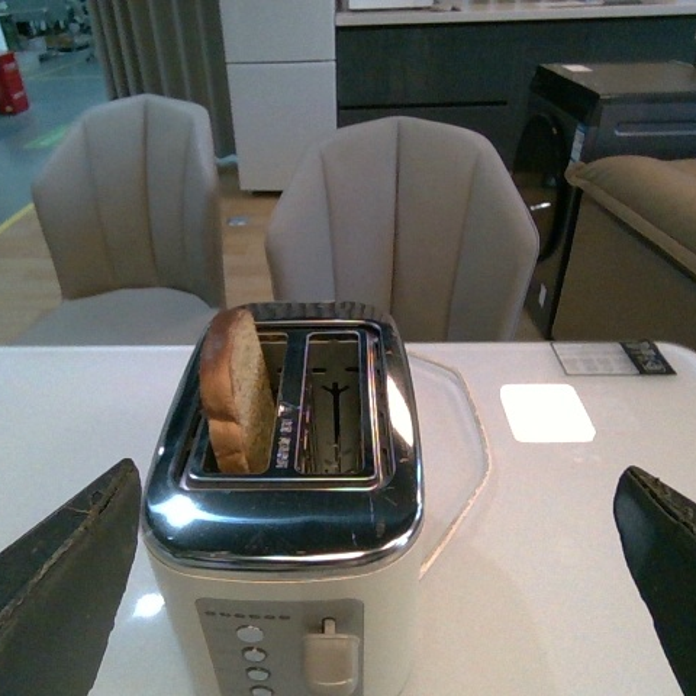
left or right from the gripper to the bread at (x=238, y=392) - left
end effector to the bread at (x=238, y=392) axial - 8 in
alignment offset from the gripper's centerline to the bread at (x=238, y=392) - left by 2 in and down by 5 in
